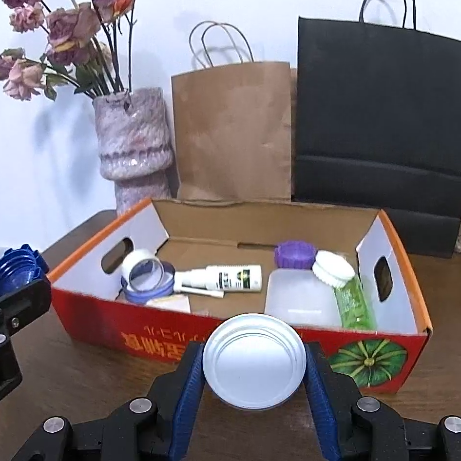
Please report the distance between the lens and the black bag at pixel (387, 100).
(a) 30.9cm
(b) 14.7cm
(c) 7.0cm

a

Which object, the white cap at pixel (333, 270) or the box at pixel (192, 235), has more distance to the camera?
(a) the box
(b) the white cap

a

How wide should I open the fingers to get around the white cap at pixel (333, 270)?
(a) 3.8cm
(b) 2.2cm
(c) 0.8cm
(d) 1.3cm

a

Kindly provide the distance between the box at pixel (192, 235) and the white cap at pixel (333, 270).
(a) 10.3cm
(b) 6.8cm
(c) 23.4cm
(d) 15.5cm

c

